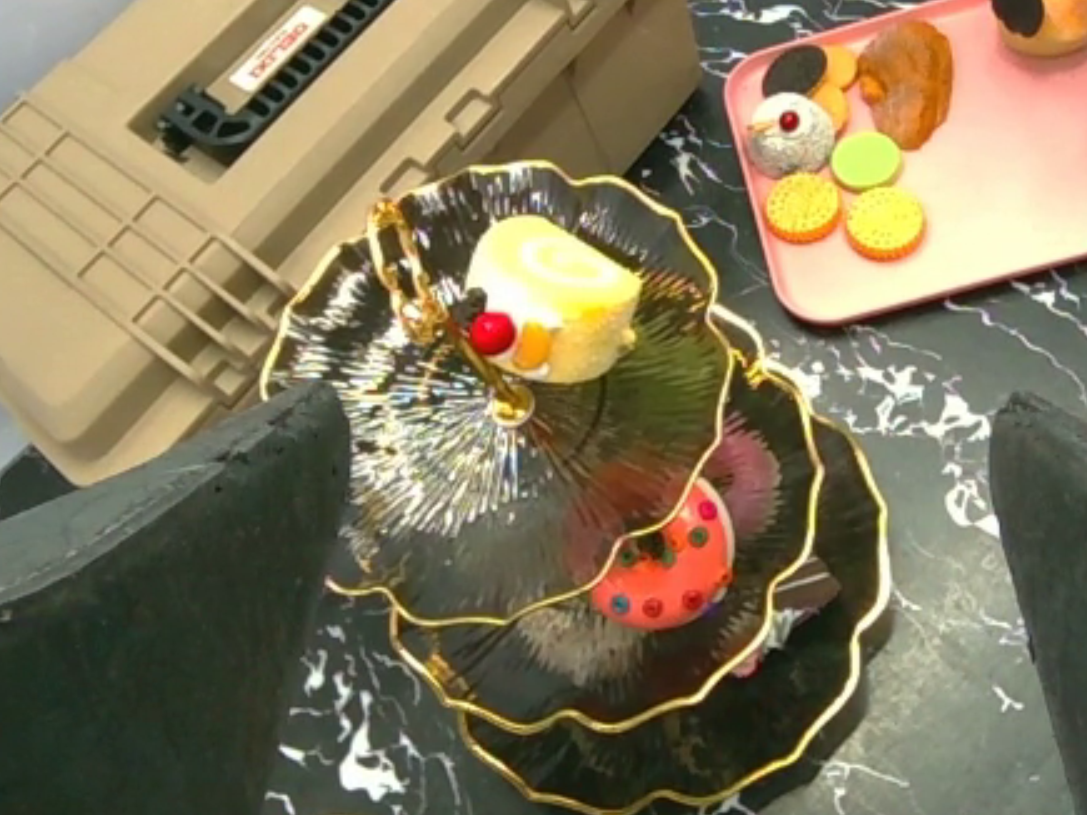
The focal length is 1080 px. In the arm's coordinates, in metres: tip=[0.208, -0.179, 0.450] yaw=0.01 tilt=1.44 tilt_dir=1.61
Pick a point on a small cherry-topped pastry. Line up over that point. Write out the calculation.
Small cherry-topped pastry: at (660, 586)
Going straight down, the gripper lands at: (855, 791)
Error right in the image ≈ -0.062 m
Error up in the image ≈ 0.059 m
Image right, in the arm's axes = (cos(yaw), sin(yaw)) = (cos(0.01), sin(0.01)) = (1.000, 0.010)
Image up, in the arm's axes = (-sin(yaw), cos(yaw)) = (-0.010, 1.000)
Move = error right × image right + error up × image up = -0.062 × (1.000, 0.010) + 0.059 × (-0.010, 1.000) = (-0.063, 0.058) m
Target = tip + move = (0.208, -0.179) + (-0.063, 0.058) = (0.145, -0.121) m
Length of the move = √((-0.063)² + 0.058²) = 0.086 m
Lined up before the move (within 0.02 m)? 0.086 ≥ 0.02, so no
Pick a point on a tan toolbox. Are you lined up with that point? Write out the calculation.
Tan toolbox: at (418, 23)
Going straight down, the gripper lands at: (855, 791)
Error right in the image ≈ -0.177 m
Error up in the image ≈ 0.325 m
Image right, in the arm's axes = (cos(yaw), sin(yaw)) = (cos(0.01), sin(0.01)) = (1.000, 0.010)
Image up, in the arm's axes = (-sin(yaw), cos(yaw)) = (-0.010, 1.000)
Move = error right × image right + error up × image up = -0.177 × (1.000, 0.010) + 0.325 × (-0.010, 1.000) = (-0.180, 0.323) m
Target = tip + move = (0.208, -0.179) + (-0.180, 0.323) = (0.028, 0.144) m
Length of the move = √((-0.180)² + 0.323²) = 0.370 m
Lined up (within 0.02 m)? 0.370 ≥ 0.02, so no
